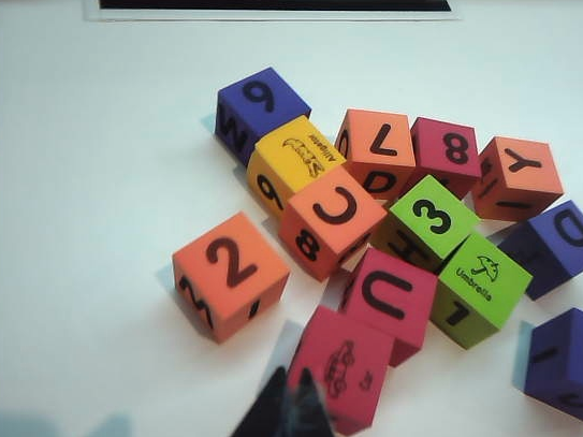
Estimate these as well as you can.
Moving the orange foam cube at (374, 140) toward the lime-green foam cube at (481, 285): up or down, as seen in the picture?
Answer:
Down.
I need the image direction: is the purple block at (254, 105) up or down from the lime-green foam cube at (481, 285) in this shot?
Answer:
Up.
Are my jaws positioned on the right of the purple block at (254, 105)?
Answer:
Yes.
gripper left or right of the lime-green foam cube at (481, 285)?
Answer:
Left.
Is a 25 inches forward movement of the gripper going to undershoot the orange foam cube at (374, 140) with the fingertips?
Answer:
No.
